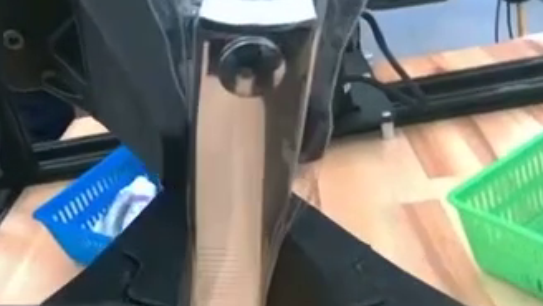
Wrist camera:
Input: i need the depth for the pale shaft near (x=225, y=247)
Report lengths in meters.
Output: Its depth is about 0.082 m.
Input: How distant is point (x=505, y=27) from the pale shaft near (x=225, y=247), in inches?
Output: 46.9 in or so.
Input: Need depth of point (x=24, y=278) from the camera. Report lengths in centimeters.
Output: I'd say 45.6 cm.
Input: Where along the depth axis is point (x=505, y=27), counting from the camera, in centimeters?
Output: Roughly 114.6 cm from the viewpoint.
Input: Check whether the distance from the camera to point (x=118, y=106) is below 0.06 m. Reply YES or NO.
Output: NO
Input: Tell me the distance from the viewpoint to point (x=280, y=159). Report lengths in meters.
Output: Looks like 0.075 m.
